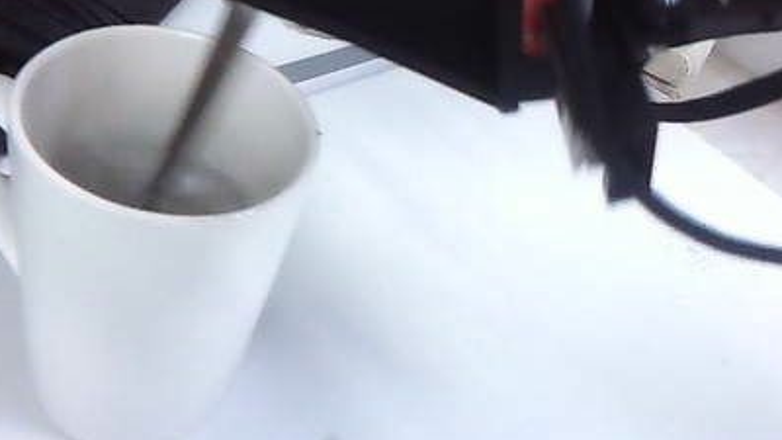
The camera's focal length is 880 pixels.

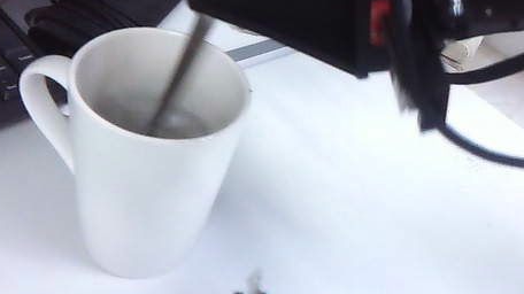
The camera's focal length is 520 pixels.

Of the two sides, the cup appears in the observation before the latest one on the left.
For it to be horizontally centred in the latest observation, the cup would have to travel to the right.
